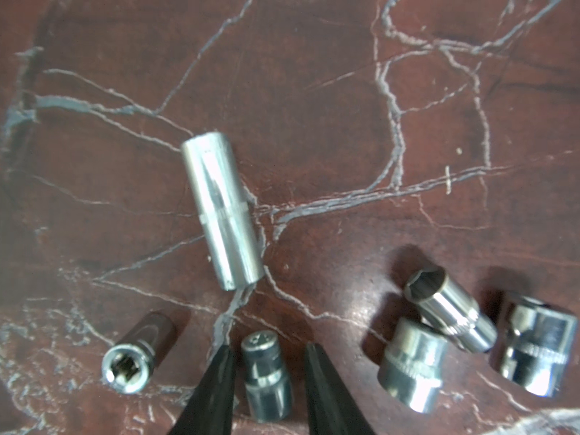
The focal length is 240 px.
How far is the spot at (43, 418) from where the picture was taken?
A) 98 mm
B) 995 mm
C) 212 mm
D) 459 mm
Answer:
A) 98 mm
How far is the spot at (381, 150) from where the picture was taken?
A) 92 mm
B) 25 mm
C) 13 mm
D) 48 mm
Answer:
A) 92 mm
How far is the spot at (471, 224) from where the picture was taken?
A) 54 mm
B) 18 mm
C) 96 mm
D) 31 mm
Answer:
C) 96 mm
How far is the spot at (283, 193) from where the picture was taken?
A) 17 mm
B) 92 mm
C) 29 mm
D) 52 mm
Answer:
B) 92 mm
How far is the spot at (140, 116) from where the picture was taken?
A) 156 mm
B) 27 mm
C) 87 mm
D) 48 mm
Answer:
C) 87 mm
How far is the spot at (520, 17) from where the picture was taken?
A) 89 mm
B) 50 mm
C) 28 mm
Answer:
A) 89 mm
Estimate the real-world distance between the spot at (246, 148) and the spot at (471, 224).
A) 87 mm
B) 174 mm
Answer:
A) 87 mm
Checking: how far is the spot at (246, 148) from my camera right now?
A) 127 mm
B) 90 mm
Answer:
B) 90 mm
